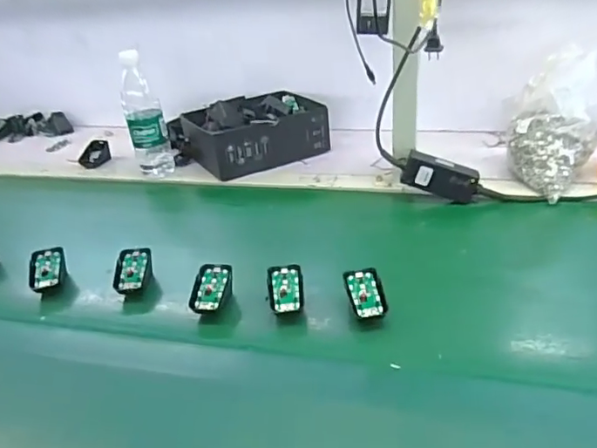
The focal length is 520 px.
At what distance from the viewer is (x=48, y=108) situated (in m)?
1.46

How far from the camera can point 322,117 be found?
101.8 cm

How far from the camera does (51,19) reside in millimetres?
1391

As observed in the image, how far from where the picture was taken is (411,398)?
506 millimetres

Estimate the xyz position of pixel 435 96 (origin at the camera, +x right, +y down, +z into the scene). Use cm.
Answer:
(29.7, -27.6, 113.2)

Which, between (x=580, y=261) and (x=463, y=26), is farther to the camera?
(x=463, y=26)

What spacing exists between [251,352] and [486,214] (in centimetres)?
44.2

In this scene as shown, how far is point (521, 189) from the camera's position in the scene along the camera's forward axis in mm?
828

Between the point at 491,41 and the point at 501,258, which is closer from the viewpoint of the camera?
the point at 501,258

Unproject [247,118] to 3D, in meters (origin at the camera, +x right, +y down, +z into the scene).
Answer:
(-0.101, -0.206, 1.037)

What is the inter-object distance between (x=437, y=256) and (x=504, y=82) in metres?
0.56

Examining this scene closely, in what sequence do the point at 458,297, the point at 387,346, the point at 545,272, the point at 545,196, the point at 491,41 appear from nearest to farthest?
the point at 387,346 < the point at 458,297 < the point at 545,272 < the point at 545,196 < the point at 491,41

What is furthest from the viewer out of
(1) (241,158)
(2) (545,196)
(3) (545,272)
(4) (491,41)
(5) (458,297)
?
(4) (491,41)

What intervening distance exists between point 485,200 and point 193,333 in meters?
0.51

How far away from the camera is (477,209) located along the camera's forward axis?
2.699 feet

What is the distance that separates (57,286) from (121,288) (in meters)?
0.11

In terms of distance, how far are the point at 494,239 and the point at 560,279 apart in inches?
4.13

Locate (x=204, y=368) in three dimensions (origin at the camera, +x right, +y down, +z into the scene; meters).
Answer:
(-0.101, 0.155, 0.556)

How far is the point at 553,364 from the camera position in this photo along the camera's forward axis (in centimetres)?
52.3

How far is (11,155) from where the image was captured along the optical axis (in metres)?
1.24

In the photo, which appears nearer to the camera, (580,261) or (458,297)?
(458,297)

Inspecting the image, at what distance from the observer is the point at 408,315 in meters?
0.60

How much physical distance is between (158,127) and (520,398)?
761mm
